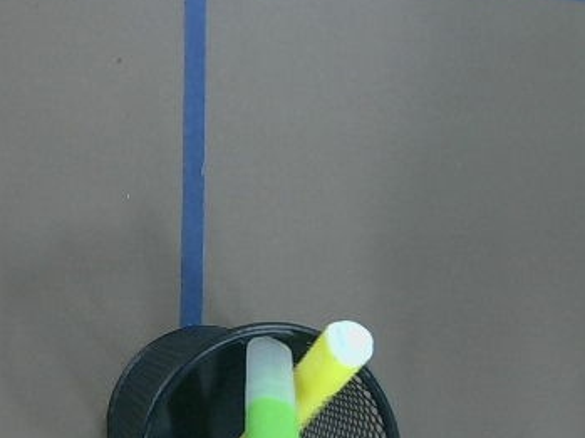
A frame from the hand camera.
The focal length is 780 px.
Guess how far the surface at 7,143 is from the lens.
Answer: The depth is 32.0 cm.
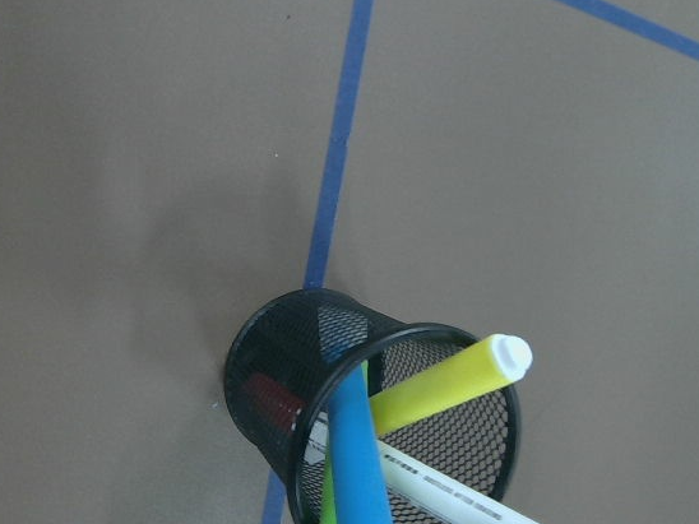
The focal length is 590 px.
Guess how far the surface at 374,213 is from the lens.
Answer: The depth is 30.6 cm.
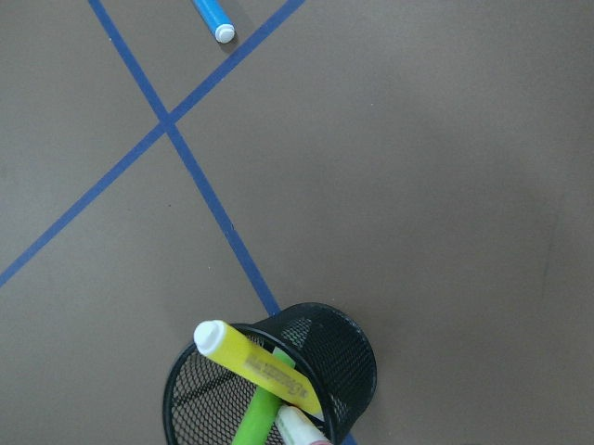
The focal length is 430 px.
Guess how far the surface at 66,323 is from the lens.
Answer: The depth is 37.6 cm.
